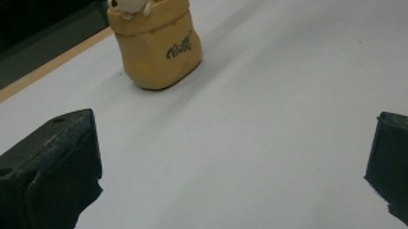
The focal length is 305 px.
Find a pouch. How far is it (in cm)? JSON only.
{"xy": [157, 35], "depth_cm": 27.3}
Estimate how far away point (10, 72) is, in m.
1.478
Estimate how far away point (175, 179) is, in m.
0.212
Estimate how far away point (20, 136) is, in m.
0.303
